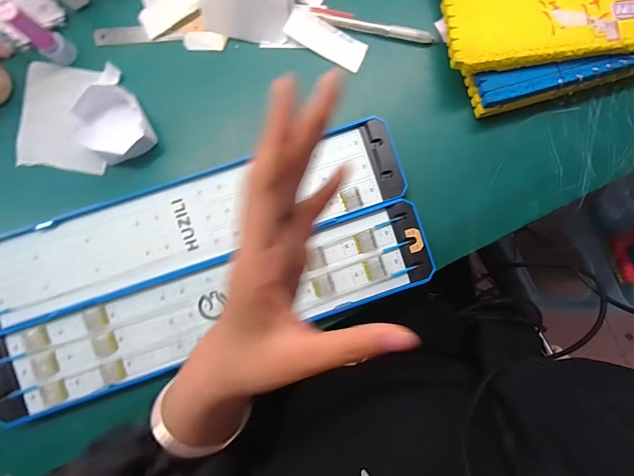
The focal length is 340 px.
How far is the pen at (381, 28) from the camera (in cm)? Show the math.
Edges: (310, 10), (436, 39)
Actual size across the line of sight ~ 13.4 cm
Size in pixels = sqrt((436 - 310)**2 + (39 - 10)**2) = 129 px
Distance = focal length * actual size / size in pixels = 340 * 13.4 / 129 = 35.3 cm
